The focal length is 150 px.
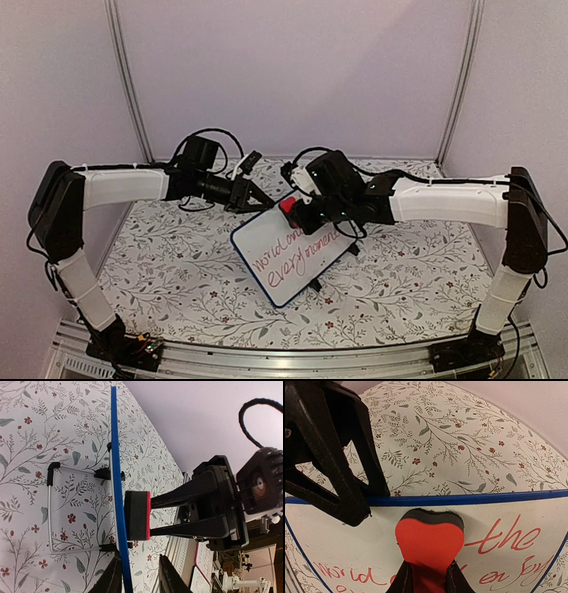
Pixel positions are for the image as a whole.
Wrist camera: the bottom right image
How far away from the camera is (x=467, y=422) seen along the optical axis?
0.362 metres

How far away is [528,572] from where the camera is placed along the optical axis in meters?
0.121

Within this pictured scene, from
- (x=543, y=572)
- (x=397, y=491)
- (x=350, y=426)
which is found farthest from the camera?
(x=397, y=491)

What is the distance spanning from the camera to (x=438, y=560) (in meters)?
0.078

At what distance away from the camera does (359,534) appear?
10.6 cm

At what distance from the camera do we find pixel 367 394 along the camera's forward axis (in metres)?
0.446

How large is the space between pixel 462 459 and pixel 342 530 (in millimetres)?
266

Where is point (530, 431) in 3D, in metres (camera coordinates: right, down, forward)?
(0.303, -0.160, 0.353)

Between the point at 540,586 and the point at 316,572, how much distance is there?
1.227 ft

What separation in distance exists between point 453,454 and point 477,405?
0.221 meters

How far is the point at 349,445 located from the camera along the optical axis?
13.37 inches

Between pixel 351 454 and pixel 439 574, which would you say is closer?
pixel 439 574

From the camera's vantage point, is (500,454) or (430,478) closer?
(430,478)

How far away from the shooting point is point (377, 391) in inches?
17.90

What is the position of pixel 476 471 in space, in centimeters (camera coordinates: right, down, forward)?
(10.1, -3.0, 29.7)

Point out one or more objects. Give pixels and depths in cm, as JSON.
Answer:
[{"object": "eraser", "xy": [428, 542], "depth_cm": 7.7}]

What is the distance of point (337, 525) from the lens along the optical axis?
0.105 m

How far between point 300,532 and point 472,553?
0.166 m
